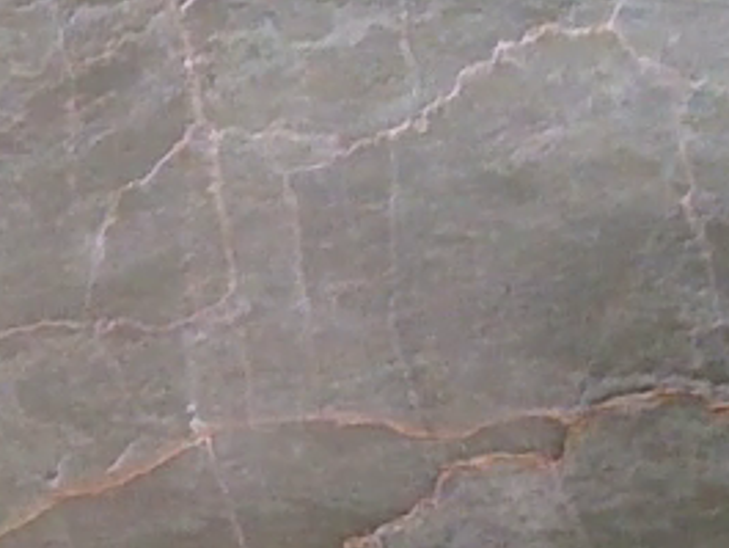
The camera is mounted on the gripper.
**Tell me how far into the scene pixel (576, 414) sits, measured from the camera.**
10.2 cm

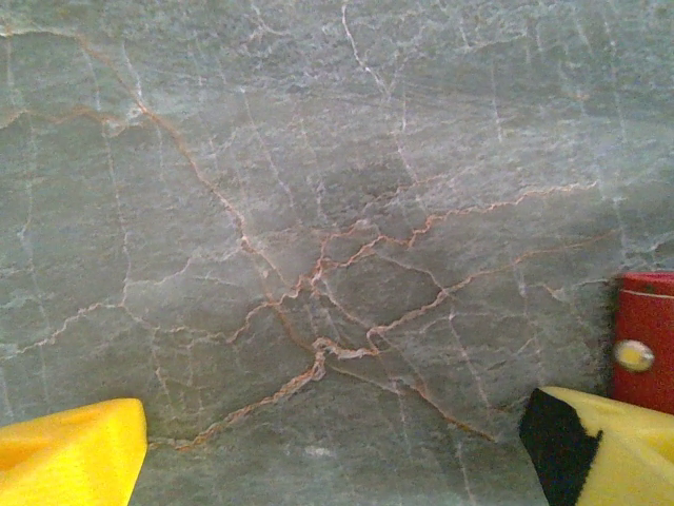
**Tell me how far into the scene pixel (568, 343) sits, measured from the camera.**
9.1 cm

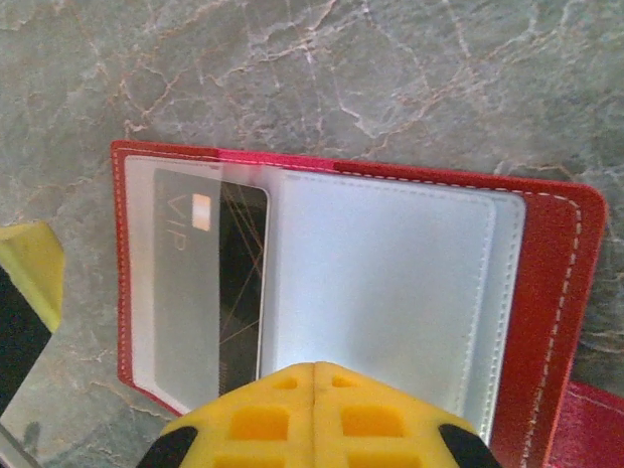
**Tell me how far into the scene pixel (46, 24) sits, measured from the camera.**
17.5 cm

